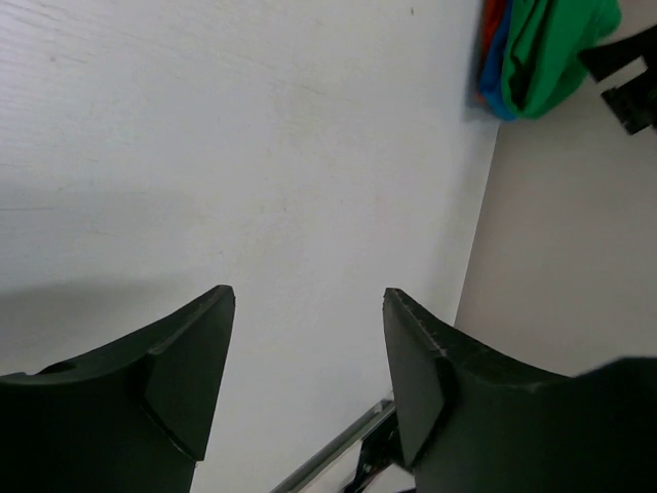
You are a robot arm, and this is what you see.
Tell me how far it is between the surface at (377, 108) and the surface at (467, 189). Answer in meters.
0.324 m.

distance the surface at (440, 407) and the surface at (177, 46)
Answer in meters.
0.213 m.

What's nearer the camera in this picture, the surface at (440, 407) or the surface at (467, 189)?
The surface at (440, 407).

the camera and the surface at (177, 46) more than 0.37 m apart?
No.

